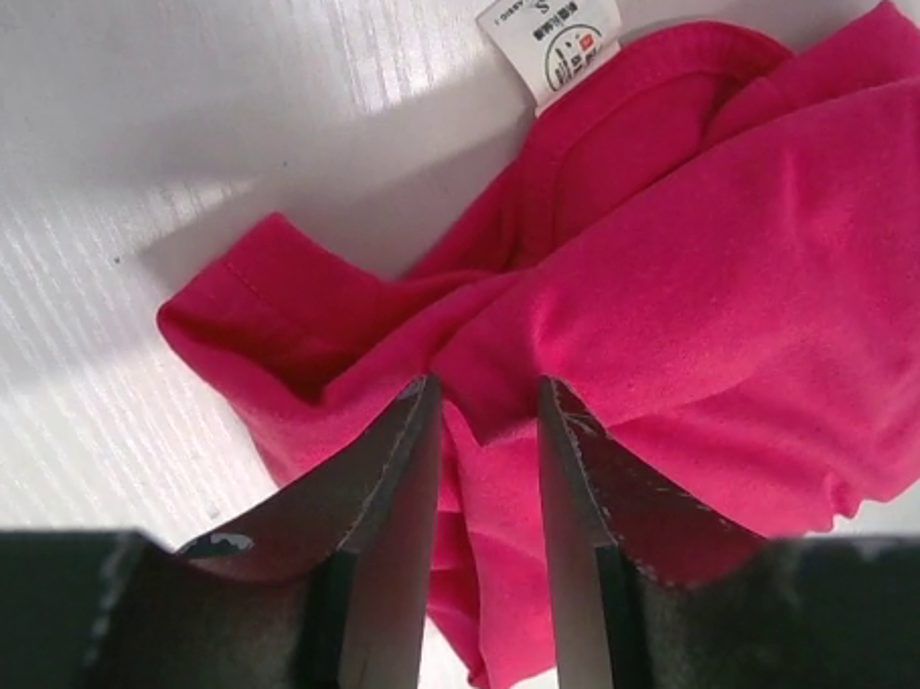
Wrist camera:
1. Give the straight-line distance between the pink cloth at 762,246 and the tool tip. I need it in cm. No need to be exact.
It measures 6 cm.
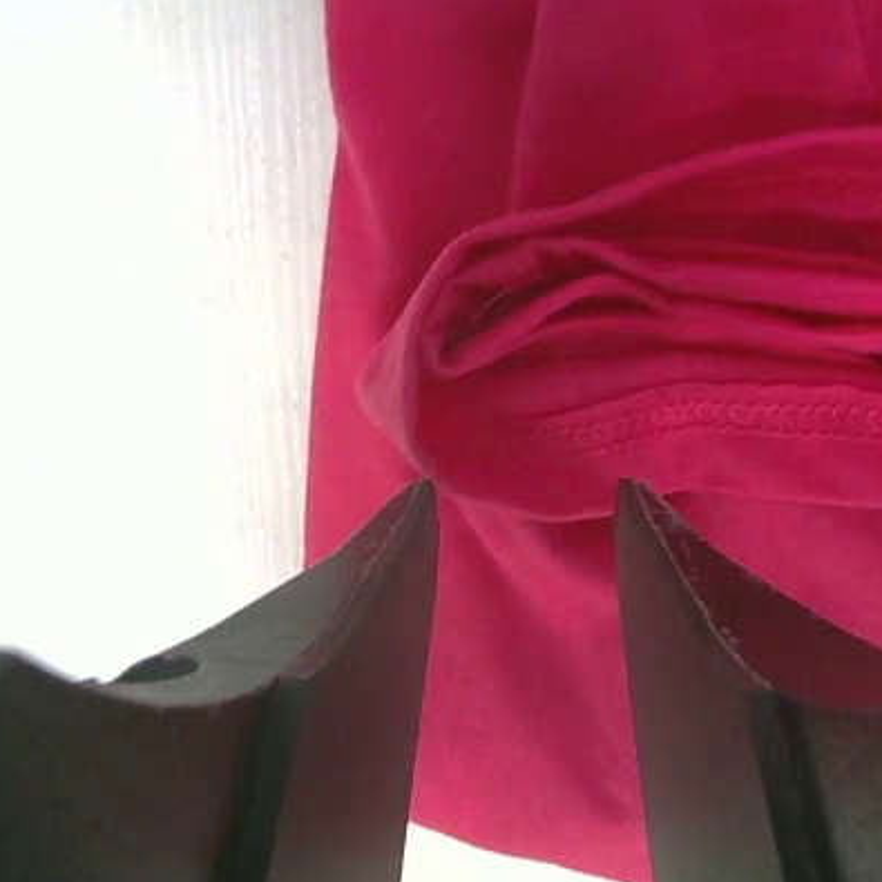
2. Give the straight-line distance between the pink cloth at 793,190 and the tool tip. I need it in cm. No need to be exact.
It measures 7 cm.
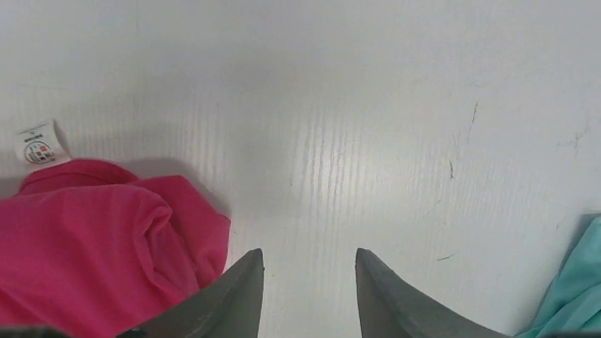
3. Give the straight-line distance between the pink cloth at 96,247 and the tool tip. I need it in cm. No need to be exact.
It measures 13 cm.
